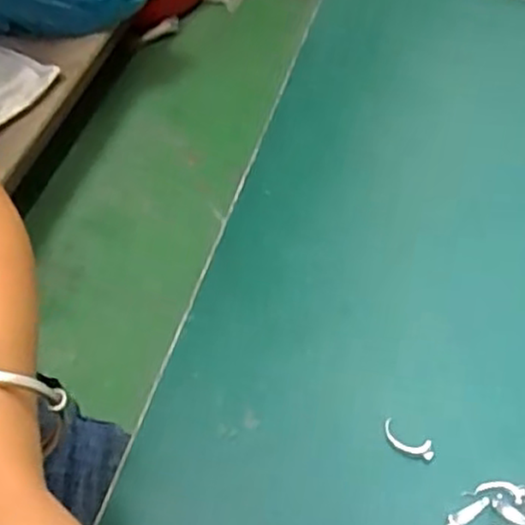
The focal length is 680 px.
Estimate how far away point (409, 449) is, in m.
0.298
